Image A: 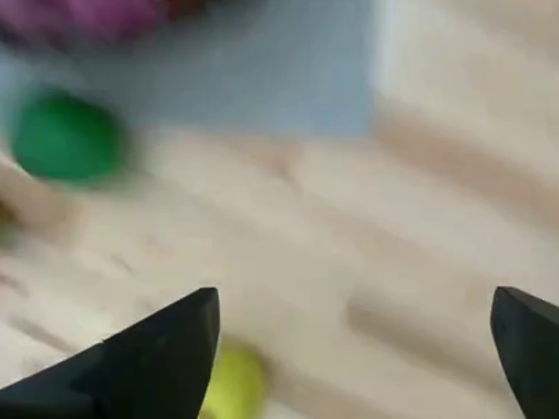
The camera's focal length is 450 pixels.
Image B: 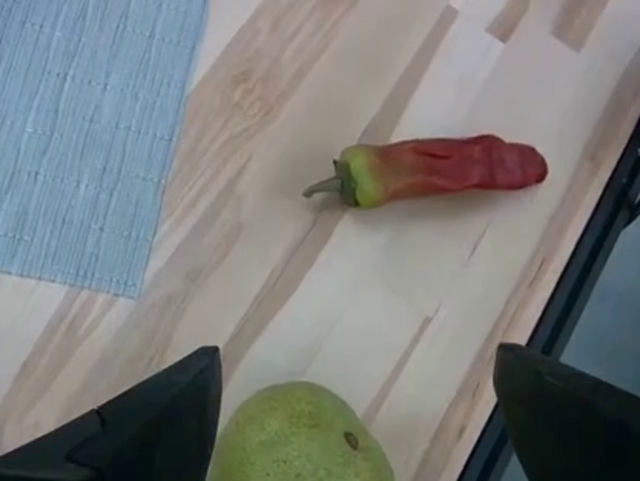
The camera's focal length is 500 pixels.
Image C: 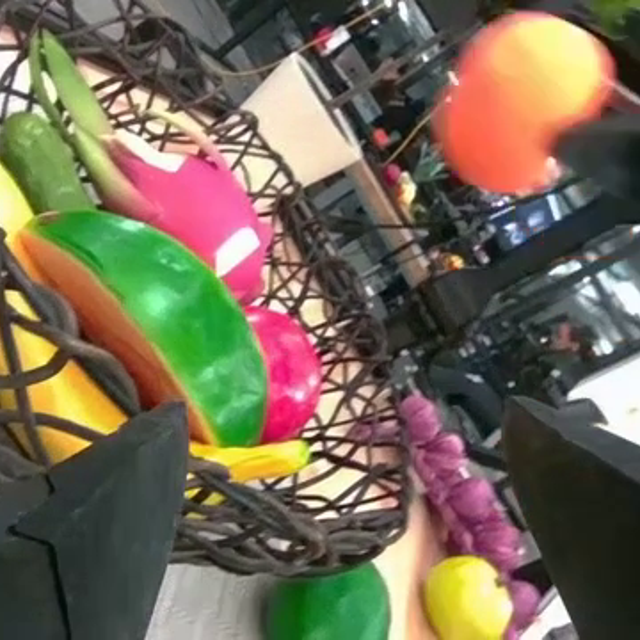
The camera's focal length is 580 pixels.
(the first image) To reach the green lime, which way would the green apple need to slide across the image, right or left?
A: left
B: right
A
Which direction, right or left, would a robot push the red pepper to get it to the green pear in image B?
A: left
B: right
A
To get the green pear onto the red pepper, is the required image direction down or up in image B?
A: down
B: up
B
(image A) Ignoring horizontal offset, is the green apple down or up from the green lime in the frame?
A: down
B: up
A
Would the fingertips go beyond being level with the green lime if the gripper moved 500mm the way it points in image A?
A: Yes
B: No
A
